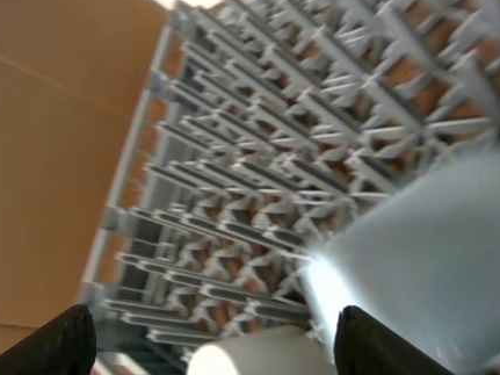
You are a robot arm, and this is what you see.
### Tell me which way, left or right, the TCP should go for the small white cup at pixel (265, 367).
right

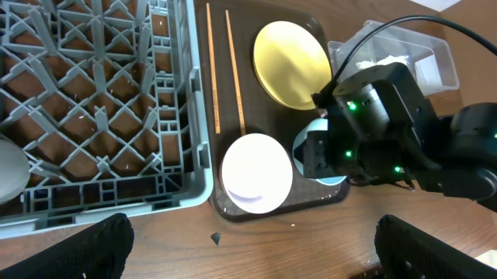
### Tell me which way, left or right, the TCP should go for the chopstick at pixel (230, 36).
left

